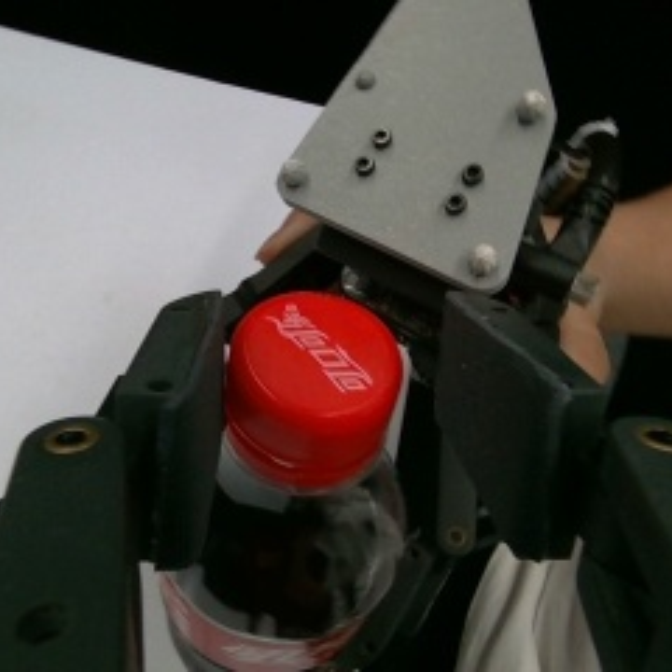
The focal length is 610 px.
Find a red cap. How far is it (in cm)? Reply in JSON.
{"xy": [312, 385], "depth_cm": 10.1}
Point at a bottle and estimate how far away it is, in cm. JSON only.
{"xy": [284, 586], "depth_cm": 13.3}
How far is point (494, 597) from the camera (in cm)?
30.6
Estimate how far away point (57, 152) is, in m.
0.435
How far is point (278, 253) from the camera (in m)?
0.197
